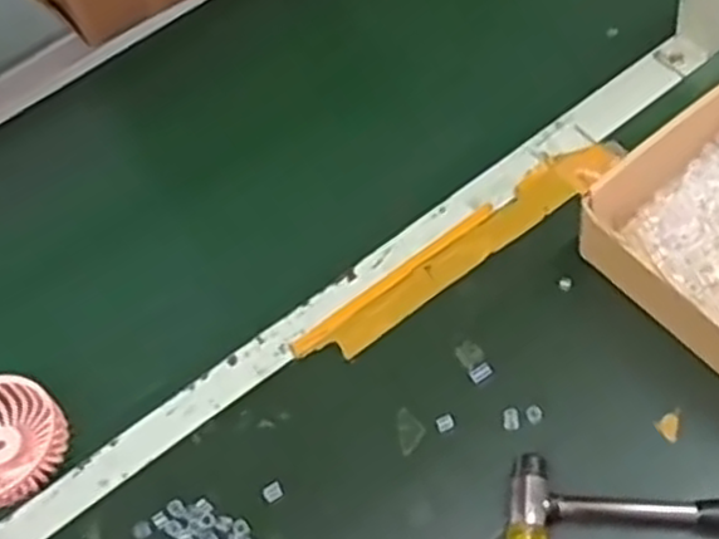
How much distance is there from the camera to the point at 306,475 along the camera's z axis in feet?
1.84

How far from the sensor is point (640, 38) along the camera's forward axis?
0.83 m

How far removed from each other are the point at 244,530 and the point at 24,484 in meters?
0.17

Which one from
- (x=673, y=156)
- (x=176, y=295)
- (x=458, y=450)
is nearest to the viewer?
(x=458, y=450)

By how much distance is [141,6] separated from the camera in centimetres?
83.1

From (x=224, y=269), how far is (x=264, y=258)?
39mm

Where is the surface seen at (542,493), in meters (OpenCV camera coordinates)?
(0.110, 0.134, 0.499)

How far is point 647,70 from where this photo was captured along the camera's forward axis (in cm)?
69.2

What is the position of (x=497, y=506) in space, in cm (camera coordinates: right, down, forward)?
(8.6, 14.9, 52.3)

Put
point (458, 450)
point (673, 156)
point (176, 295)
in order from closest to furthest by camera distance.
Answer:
point (458, 450)
point (673, 156)
point (176, 295)

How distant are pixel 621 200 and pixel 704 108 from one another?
92 millimetres

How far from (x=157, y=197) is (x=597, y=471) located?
17.92 inches

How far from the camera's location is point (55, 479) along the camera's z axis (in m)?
0.62

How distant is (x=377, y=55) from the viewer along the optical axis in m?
0.86

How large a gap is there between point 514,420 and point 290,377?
0.16m

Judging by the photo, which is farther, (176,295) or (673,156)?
(176,295)

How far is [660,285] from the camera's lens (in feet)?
1.69

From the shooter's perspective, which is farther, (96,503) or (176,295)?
(176,295)

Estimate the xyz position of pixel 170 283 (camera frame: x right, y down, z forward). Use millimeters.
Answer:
(-156, 16, 784)

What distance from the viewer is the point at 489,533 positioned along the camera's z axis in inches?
20.29

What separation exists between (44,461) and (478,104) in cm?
50.3

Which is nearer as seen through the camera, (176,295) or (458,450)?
(458,450)

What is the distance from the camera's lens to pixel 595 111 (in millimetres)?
684
